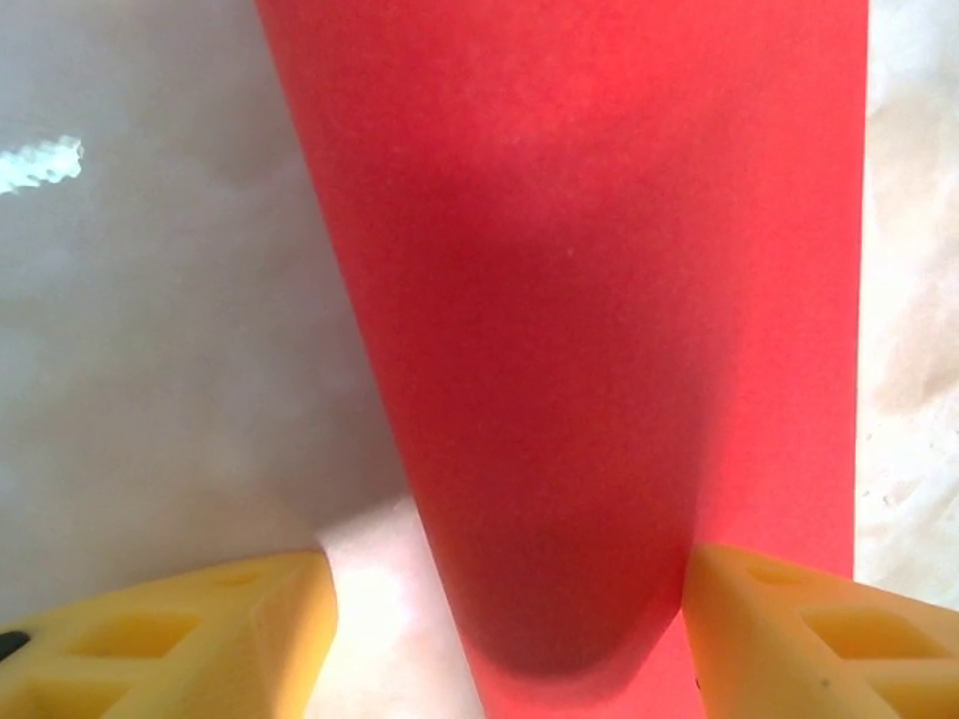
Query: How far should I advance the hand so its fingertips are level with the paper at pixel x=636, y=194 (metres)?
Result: ~0.013 m
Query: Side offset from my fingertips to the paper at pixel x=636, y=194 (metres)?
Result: right 0.017 m
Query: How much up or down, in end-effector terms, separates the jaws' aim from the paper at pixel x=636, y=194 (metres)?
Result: up 0.053 m
